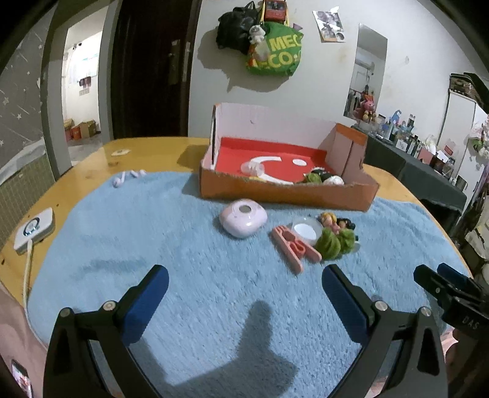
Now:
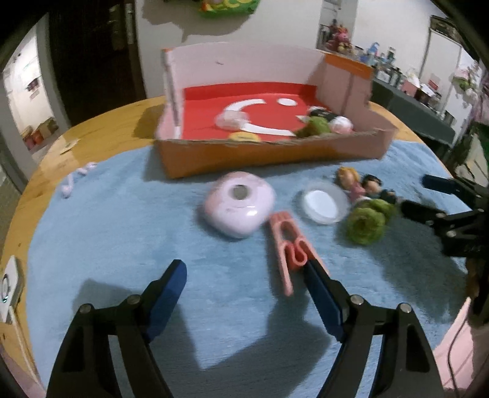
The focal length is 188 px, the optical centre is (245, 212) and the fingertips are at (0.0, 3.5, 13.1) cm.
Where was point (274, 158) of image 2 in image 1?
[274, 196]
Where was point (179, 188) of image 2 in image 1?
[207, 203]
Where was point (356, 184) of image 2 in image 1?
[334, 224]
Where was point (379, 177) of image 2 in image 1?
[355, 222]
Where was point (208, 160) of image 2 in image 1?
[229, 189]
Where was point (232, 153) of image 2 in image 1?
[245, 187]
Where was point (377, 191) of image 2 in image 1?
[343, 226]
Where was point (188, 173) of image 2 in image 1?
[215, 195]
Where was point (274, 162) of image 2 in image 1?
[274, 200]
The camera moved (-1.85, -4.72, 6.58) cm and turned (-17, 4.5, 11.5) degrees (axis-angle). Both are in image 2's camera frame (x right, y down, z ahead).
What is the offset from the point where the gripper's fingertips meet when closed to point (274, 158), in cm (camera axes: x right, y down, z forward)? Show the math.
Same point in image 1: (274, 196)
Lens distortion: too large to triangulate
Depth ≈ 16.1 cm
Right of the camera ≈ 2.6 cm
Down from the camera ≈ -4.8 cm
From the fingertips = (right, down, depth) − fingertips = (2.6, -4.8, 16.1) − (0.0, 3.5, 13.1) = (2.6, -8.3, 3.0) cm
Between the fingers? no
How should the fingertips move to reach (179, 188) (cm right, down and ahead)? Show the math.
Same point in image 1: (207, 203)
Lens distortion: small
Corrected for the turn = (207, 203) rotated by (17, -4.5, -11.5) degrees = (182, 154)
Disparity in y = 154 − 188 = -34 px
Pixels from centre = 154 − 212 = -58 px
Depth = (focal length × move down − pixels from centre × move ahead) / disparity = (188 × (-4.72) − (-58) × 6.58) / (-34) = (-887.36 − (-381.64)) / (-34) = -505.72 / (-34) = 14.9 cm
Right of the camera ≈ -5.4 cm
Down from the camera ≈ -1.9 cm
From the fingertips = (right, down, depth) − fingertips = (-5.4, -1.9, 14.9) − (0.0, 3.5, 13.1) = (-5.4, -5.4, 1.8) cm
Between the fingers? no
